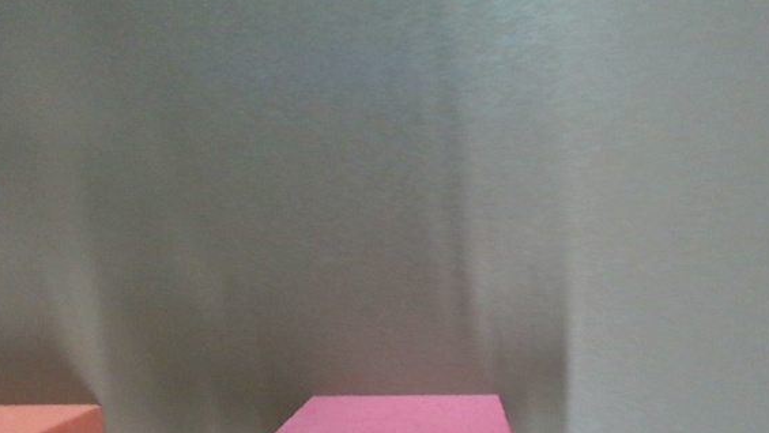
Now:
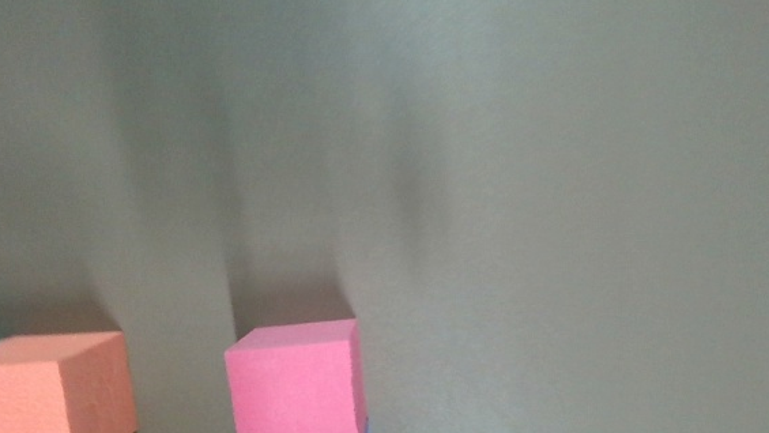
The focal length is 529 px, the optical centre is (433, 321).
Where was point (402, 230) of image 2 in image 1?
[604, 243]
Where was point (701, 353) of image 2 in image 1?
out of view
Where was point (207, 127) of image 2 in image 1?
[266, 47]
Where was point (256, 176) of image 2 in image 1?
[346, 136]
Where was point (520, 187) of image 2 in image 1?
out of view
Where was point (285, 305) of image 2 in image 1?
[381, 372]
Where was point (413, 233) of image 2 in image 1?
[624, 249]
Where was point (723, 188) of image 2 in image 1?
out of view
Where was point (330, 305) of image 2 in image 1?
[462, 376]
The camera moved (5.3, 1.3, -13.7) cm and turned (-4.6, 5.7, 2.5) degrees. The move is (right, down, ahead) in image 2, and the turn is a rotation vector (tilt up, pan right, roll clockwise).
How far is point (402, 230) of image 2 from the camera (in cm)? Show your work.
In image 1: (604, 243)
Lens distortion: small
With the camera's turn undone = (604, 243) rotated by (4.6, -5.7, -2.5) degrees = (545, 195)
Parallax in x = 545 - 402 = 143 px
Pixels from centre = 545 - 433 = 112 px
Depth = (focal length · move right - pixels from centre · move ahead) / parallax = (529 · 5.3 - 112 · (-13.7)) / 143 = (2803.7 - (-1534.4)) / 143 = 4338.1 / 143 = 30.3 cm
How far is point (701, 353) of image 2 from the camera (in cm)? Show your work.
In image 1: out of view, so can't triangulate
Depth ≈ 33.2 cm
